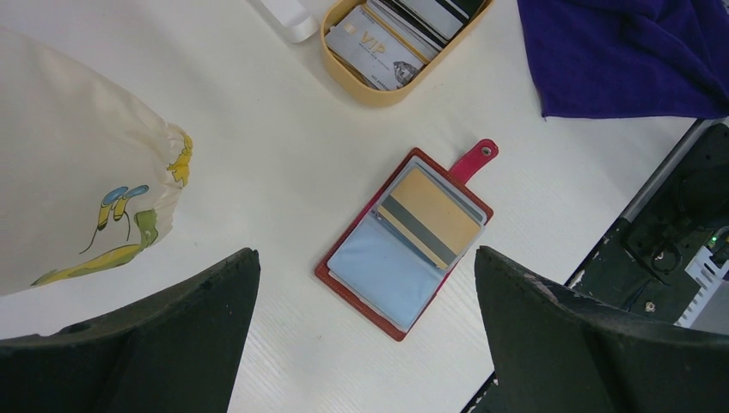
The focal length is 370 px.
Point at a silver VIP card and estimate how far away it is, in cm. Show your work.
Position in the image: (368, 47)
Opposite edges: (340, 22), (408, 83)
Size in pixels = √((408 − 340)² + (83 − 22)²) = 91 px
True size ≈ 8.6 cm
Depth = focal length × true size / size in pixels = 370 × 8.6 / 91 = 35.0 cm
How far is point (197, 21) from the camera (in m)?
0.354
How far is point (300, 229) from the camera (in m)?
0.343
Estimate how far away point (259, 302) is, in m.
0.329
